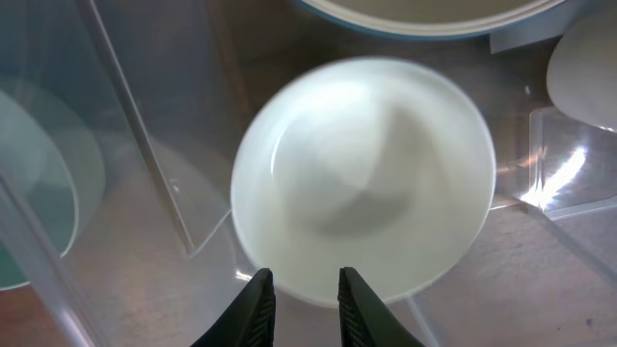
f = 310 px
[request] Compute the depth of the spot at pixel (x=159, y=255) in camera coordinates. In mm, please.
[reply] 215 mm
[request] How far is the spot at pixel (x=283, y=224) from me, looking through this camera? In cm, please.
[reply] 17.3 cm
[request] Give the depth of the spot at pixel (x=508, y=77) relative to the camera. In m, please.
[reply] 0.179 m
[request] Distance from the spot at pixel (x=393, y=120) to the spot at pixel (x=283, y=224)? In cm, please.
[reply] 8.2 cm
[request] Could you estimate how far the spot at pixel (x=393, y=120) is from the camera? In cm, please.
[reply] 16.7 cm
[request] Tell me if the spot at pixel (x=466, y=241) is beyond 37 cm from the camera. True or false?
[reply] false
